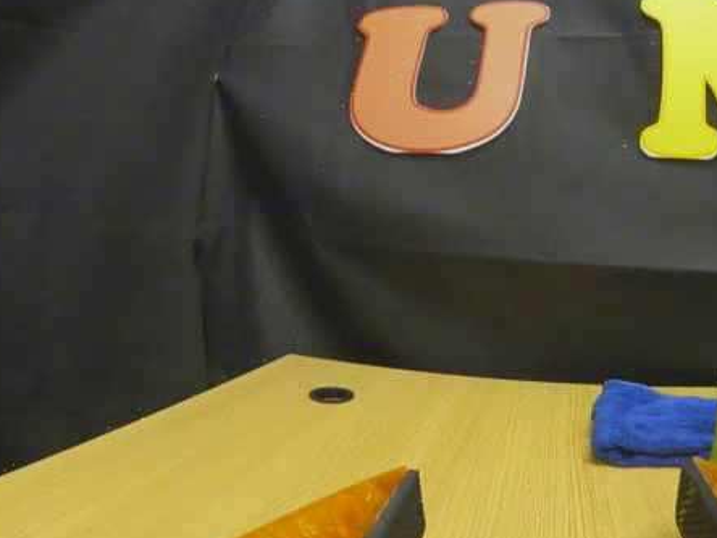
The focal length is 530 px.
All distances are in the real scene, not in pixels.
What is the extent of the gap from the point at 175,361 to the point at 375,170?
449 millimetres

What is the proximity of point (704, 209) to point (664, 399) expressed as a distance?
272 millimetres

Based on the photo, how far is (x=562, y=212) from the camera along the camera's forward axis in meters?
0.594

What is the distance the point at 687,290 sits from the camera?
52.1cm

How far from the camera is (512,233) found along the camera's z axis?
621 mm

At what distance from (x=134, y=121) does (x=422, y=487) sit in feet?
2.214

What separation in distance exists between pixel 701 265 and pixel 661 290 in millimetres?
61

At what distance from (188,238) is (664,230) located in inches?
26.67

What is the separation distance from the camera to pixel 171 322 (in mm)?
769

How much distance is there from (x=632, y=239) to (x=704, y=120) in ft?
0.663

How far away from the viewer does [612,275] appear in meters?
0.563

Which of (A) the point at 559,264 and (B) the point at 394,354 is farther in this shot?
(B) the point at 394,354

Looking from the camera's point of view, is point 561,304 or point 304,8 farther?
point 304,8

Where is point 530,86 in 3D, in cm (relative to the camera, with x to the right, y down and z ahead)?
(21.4, -27.9, 62.2)

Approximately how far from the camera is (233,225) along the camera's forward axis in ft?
2.627

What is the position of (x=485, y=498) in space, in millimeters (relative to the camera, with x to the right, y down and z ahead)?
(80, 191, 337)

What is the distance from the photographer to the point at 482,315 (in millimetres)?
648

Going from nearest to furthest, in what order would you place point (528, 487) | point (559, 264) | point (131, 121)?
point (528, 487), point (559, 264), point (131, 121)

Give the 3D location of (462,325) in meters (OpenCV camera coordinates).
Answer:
(0.134, 0.084, 0.662)

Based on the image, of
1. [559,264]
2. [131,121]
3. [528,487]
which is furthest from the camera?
[131,121]

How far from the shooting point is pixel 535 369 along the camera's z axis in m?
0.625

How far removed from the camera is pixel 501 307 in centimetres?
63.5

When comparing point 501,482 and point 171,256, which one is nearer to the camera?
point 501,482
